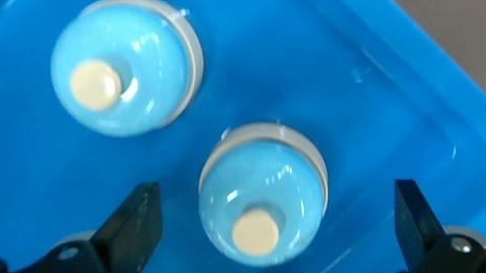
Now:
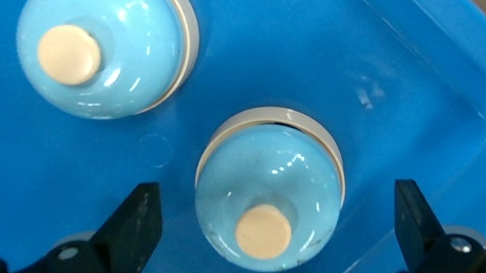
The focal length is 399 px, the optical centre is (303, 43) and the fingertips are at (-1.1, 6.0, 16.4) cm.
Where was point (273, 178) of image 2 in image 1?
[265, 187]
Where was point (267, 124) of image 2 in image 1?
[262, 141]
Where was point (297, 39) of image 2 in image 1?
[287, 65]
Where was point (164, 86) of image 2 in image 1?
[174, 106]
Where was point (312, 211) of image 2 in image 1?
[298, 216]
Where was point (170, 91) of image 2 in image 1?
[179, 110]
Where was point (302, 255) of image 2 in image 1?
[289, 253]
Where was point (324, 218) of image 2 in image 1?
[308, 221]
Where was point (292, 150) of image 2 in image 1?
[282, 163]
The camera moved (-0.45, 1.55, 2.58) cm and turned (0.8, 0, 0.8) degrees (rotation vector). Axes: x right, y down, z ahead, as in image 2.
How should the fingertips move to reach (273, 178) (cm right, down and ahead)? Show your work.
In image 1: (265, 187)
Lens distortion: small
Without the rotation = (265, 187) rotated by (-0.8, 0, -0.8) degrees = (267, 194)
Parallax in y = 194 - 178 = 16 px
Pixels from centre = 194 - 43 = 151 px
Depth = (focal length × move down - pixels from centre × move ahead) / parallax = (399 × 1.55 - 151 × 2.58) / 16 = (618.45 - 389.58) / 16 = 228.87 / 16 = 14.3 cm
Right of the camera = (x - centre x) × depth / focal length = (273 - 303) × 14.3 / 399 = -1.1 cm
Down from the camera = (y - centre y) × depth / focal length = (178 - 43) × 14.3 / 399 = 4.8 cm
From the fingertips = (right, down, depth) - fingertips = (-1.1, 4.8, 14.3) - (-1.1, 6.0, 16.4) = (0.0, -1.2, -2.1) cm
Would the fingertips close on that exact spot? maybe
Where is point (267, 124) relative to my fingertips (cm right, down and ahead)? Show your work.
In image 1: (262, 141)
Lens distortion: small
Without the rotation = (262, 141) rotated by (-0.8, 0, -0.8) degrees = (263, 147)
Parallax in y = 147 - 124 = 23 px
Pixels from centre = 147 - 43 = 104 px
Depth = (focal length × move down - pixels from centre × move ahead) / parallax = (399 × 1.55 - 104 × 2.58) / 23 = (618.45 - 268.32) / 23 = 350.13 / 23 = 15.2 cm
Right of the camera = (x - centre x) × depth / focal length = (267 - 303) × 15.2 / 399 = -1.4 cm
Down from the camera = (y - centre y) × depth / focal length = (124 - 43) × 15.2 / 399 = 3.1 cm
From the fingertips = (right, down, depth) - fingertips = (-1.4, 3.1, 15.2) - (-1.1, 6.0, 16.4) = (-0.3, -2.9, -1.2) cm
Would the fingertips close on that exact spot? no
